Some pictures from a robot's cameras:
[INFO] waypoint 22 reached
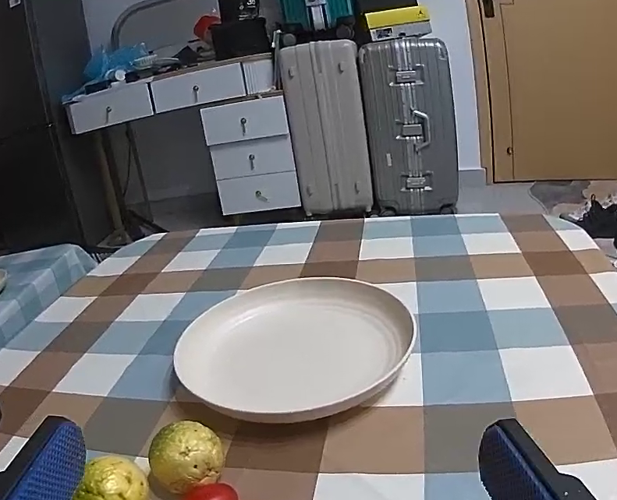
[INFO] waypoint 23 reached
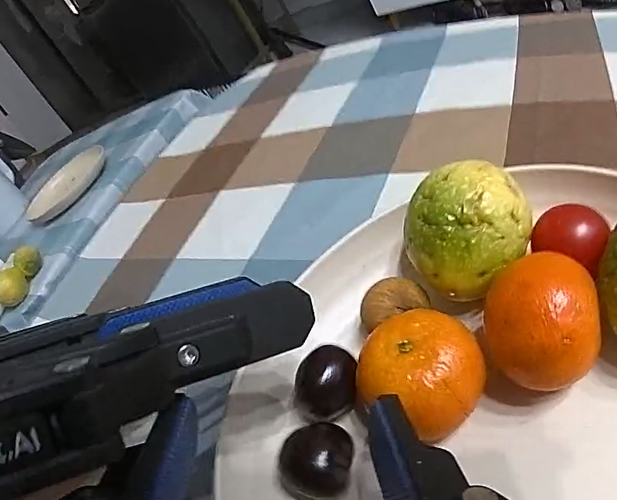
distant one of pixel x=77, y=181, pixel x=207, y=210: Pixel x=77, y=181.
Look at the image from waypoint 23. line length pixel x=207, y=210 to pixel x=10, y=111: 317 cm.
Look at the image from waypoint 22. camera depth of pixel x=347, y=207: 246 cm.
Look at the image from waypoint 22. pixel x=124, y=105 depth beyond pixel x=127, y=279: 148 cm.
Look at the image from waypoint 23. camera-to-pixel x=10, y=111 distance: 268 cm.
